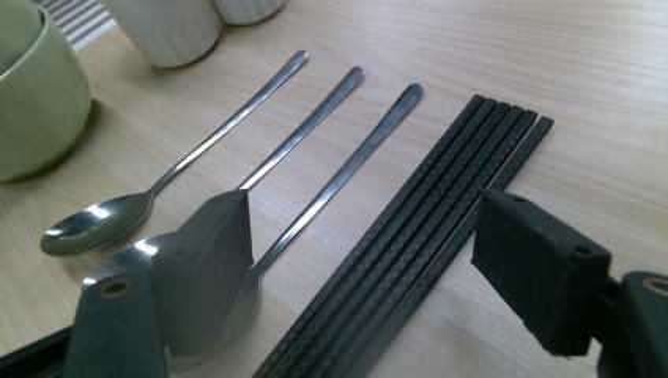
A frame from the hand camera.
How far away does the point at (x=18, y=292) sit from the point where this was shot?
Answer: 0.173 m
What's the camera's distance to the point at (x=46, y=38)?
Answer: 0.186 m
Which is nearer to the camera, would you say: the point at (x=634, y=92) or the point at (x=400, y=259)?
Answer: The point at (x=400, y=259)
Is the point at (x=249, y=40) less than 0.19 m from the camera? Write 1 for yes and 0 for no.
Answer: 0
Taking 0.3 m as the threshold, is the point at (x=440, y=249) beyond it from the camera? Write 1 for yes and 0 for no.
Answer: 0
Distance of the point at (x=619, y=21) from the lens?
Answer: 0.196 m
